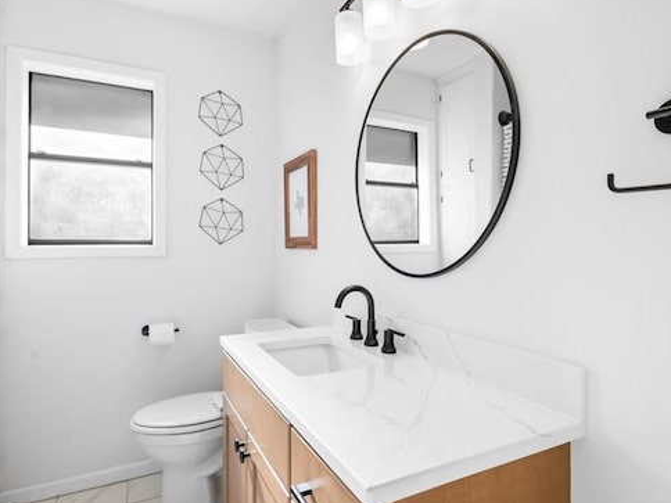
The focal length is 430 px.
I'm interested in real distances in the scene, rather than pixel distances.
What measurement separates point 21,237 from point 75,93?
2.76 feet

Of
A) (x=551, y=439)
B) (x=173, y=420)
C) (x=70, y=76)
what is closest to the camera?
(x=551, y=439)

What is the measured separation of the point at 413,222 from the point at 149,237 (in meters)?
1.70

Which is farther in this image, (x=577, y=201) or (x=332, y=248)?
(x=332, y=248)

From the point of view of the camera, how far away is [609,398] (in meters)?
0.89

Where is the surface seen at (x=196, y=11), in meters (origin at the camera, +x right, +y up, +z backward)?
(-0.78, 1.34, -2.41)

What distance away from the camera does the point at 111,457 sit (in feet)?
7.61

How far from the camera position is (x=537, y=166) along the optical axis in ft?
3.43

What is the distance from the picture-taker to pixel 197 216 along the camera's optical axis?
2.50m

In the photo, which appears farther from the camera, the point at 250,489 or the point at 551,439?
the point at 250,489

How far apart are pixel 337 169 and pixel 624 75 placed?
4.05 feet

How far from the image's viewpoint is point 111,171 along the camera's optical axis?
7.93ft

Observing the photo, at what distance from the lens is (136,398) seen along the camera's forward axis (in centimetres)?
237

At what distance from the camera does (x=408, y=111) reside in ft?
4.83

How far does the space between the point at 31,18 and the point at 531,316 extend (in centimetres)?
263

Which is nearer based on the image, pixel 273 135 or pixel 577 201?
pixel 577 201

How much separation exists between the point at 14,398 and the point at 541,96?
261 centimetres

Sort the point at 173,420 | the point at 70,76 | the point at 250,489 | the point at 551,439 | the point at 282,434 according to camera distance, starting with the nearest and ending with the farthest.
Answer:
1. the point at 551,439
2. the point at 282,434
3. the point at 250,489
4. the point at 173,420
5. the point at 70,76

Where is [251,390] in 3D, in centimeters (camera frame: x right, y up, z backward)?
(-26, -43, -132)

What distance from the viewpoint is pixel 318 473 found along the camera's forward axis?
2.84 ft

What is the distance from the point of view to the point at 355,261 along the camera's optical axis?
1.82 metres

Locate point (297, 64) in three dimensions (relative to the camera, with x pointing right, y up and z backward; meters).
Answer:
(-0.21, 1.04, -2.39)

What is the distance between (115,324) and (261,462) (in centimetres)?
147
